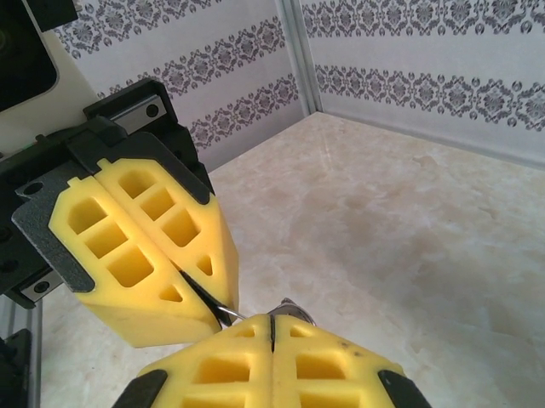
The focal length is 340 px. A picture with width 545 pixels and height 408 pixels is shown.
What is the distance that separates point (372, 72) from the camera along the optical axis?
0.680 m

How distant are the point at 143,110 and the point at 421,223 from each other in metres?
0.408

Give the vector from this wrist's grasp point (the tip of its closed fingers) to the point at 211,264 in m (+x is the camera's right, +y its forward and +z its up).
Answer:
(-0.020, 0.011, 0.017)

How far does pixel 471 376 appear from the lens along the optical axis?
29.5 cm

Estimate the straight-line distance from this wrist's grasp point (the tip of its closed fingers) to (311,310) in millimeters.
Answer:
320

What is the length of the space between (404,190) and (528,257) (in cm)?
18.8

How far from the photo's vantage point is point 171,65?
0.688 metres

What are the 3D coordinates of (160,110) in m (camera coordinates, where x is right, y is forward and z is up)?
(-0.052, 0.154, 0.045)

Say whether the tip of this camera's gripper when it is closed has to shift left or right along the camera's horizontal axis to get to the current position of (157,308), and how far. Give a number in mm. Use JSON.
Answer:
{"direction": "left", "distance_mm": 33}

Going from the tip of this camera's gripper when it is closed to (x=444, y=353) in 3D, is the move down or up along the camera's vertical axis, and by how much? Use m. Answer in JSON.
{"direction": "down", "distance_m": 0.104}

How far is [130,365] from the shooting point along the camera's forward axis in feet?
1.346

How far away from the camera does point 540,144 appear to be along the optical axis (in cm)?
48.5

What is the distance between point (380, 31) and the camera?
61.4cm

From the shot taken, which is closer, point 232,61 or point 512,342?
point 512,342

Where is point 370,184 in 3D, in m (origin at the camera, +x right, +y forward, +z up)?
(0.161, 0.556, 0.038)

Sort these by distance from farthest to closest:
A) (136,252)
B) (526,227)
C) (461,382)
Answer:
1. (526,227)
2. (461,382)
3. (136,252)

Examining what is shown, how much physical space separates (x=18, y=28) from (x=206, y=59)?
27.01 inches

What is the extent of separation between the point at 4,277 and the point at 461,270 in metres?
0.409

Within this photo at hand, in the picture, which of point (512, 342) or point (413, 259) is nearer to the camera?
point (512, 342)

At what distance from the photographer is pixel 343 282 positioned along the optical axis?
0.416m

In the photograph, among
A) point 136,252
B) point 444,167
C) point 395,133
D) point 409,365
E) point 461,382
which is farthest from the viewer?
point 395,133

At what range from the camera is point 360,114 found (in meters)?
0.777

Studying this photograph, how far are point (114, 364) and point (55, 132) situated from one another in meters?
0.378

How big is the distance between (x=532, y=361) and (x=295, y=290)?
9.58 inches

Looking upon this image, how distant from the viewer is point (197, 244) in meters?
0.104

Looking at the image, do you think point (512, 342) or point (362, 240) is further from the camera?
point (362, 240)

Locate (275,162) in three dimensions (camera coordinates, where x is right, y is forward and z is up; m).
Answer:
(0.006, 0.710, 0.095)
